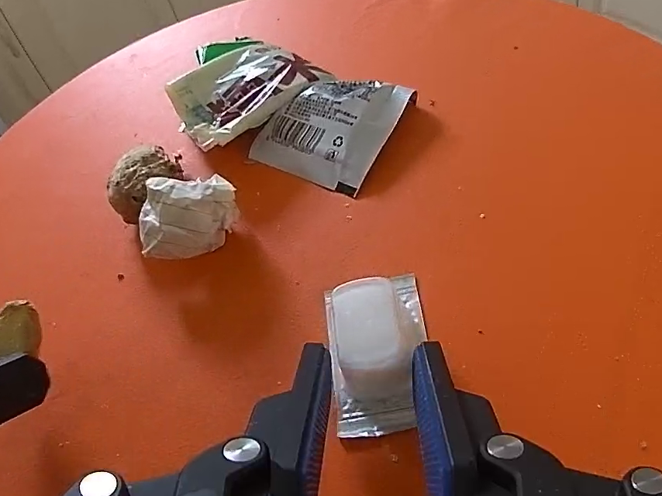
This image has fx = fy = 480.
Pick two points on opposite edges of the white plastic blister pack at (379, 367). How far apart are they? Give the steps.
Actual size ~ 4.9 cm
Edges: (370, 277), (386, 435)
Size in pixels = sqrt((386 - 370)**2 + (435 - 277)**2) = 159 px
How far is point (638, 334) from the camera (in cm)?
13.4
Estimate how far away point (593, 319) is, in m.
0.14
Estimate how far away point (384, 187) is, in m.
0.19
